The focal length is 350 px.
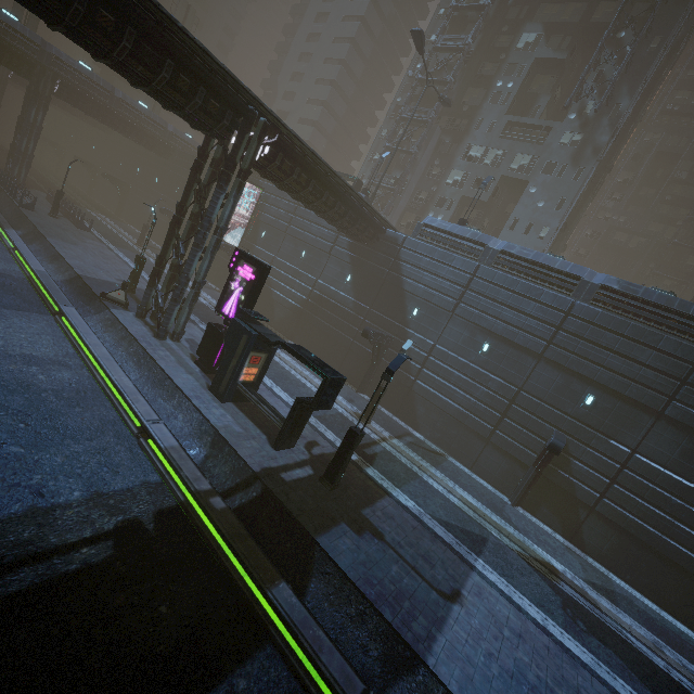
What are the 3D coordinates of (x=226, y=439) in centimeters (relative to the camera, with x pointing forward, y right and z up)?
(1272, -443, -340)

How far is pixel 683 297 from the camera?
46.6m

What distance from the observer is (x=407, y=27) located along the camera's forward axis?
56.4 metres

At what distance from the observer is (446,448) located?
22969 mm

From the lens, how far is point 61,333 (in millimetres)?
16219

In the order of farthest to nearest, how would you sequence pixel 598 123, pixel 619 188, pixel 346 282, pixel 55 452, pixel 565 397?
pixel 619 188
pixel 598 123
pixel 346 282
pixel 565 397
pixel 55 452

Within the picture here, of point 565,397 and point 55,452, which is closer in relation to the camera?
point 55,452

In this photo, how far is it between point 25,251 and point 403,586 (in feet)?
91.2

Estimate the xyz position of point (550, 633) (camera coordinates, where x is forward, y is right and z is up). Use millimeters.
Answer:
(11297, 6619, -9338)

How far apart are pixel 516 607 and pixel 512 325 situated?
14.9 m

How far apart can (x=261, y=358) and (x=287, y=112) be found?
5532 centimetres

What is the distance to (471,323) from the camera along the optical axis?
75.3 feet

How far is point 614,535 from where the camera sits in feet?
59.1

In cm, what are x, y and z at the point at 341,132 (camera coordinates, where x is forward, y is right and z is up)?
(5559, -96, 3431)

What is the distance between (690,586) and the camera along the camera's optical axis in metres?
16.4

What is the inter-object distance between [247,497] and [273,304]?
77.0 ft

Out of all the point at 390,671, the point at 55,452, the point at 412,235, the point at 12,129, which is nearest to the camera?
the point at 390,671

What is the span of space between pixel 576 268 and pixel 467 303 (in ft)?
20.9

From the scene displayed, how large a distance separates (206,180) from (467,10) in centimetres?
4030

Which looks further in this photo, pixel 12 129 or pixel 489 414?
pixel 12 129

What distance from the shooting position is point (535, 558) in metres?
15.4

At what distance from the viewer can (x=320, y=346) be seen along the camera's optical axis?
2934 cm

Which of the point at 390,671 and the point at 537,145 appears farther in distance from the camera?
the point at 537,145
